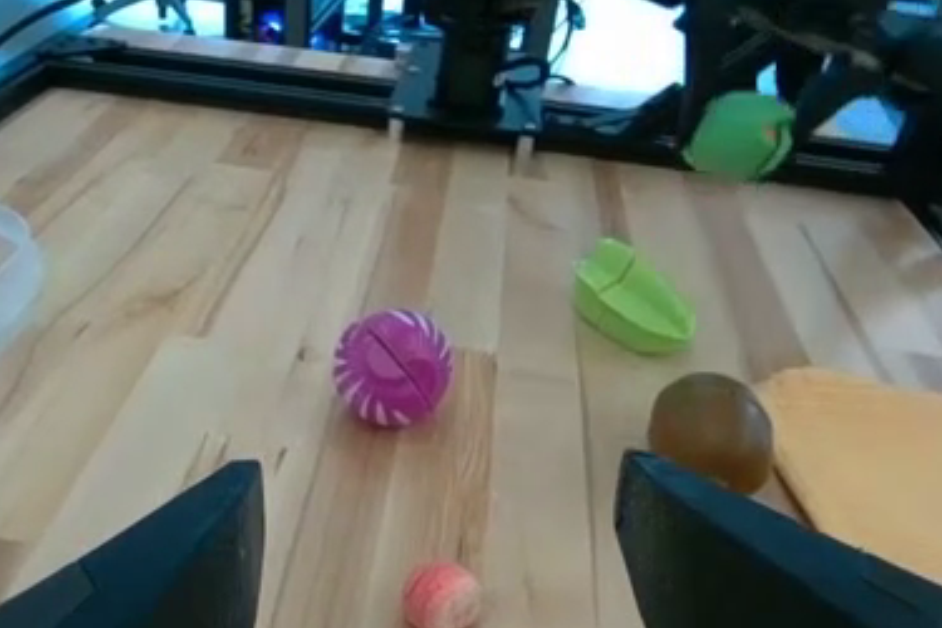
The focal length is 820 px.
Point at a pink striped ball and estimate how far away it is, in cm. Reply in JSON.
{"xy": [390, 357], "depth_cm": 36.8}
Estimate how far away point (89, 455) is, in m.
0.359
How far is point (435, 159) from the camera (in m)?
0.648
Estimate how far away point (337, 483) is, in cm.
35.8
